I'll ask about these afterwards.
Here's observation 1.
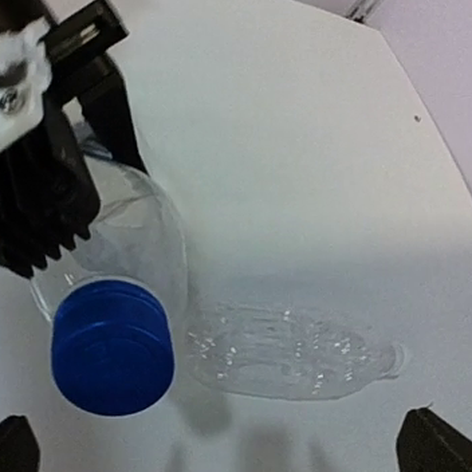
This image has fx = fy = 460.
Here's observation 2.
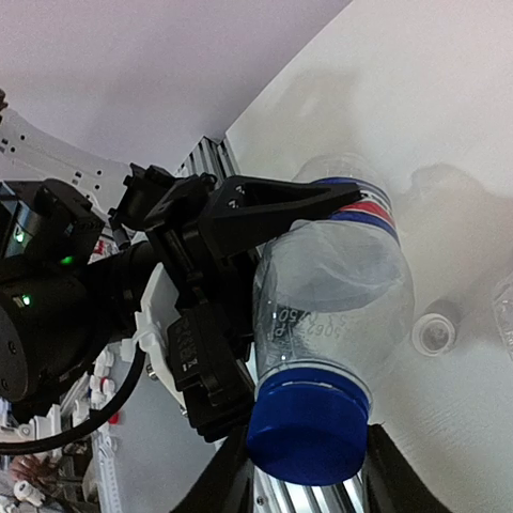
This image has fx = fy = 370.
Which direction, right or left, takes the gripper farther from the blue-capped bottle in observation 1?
Right
